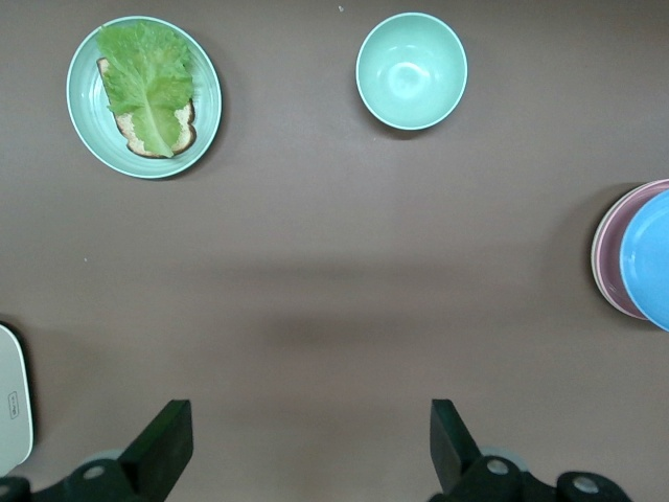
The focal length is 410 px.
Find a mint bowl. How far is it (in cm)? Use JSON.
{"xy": [410, 70], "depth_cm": 52.7}
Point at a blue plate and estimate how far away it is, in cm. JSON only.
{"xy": [650, 256], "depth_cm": 52.8}
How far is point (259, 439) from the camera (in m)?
0.621
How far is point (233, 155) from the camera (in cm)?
55.3
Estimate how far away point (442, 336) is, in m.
0.594
